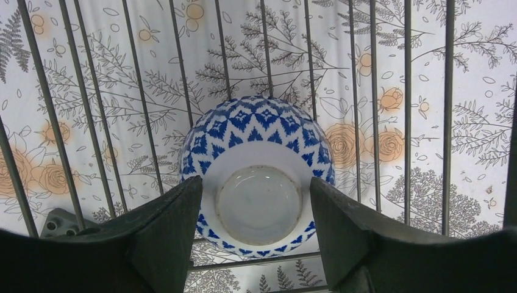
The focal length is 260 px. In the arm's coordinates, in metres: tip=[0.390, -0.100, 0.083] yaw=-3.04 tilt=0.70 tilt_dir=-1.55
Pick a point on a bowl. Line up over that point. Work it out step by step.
Bowl: at (256, 143)
Going straight down, the gripper lands at: (255, 182)
Gap right in the image: about 0.001 m
Gap up in the image: about 0.021 m
Image right, in the arm's axes = (cos(yaw), sin(yaw)) = (cos(-3.04), sin(-3.04)) = (-0.995, -0.101)
Image up, in the arm's axes = (-sin(yaw), cos(yaw)) = (0.101, -0.995)
Move = gap right * image right + gap up * image up = 0.001 * (-0.995, -0.101) + 0.021 * (0.101, -0.995) = (0.001, -0.021) m
Target = tip + move = (0.390, -0.100) + (0.001, -0.021) = (0.391, -0.121) m
Distance to move = sqrt(0.001^2 + (-0.021)^2) = 0.021 m
Lined up already (within 0.02 m)? 0.021 >= 0.02, so no
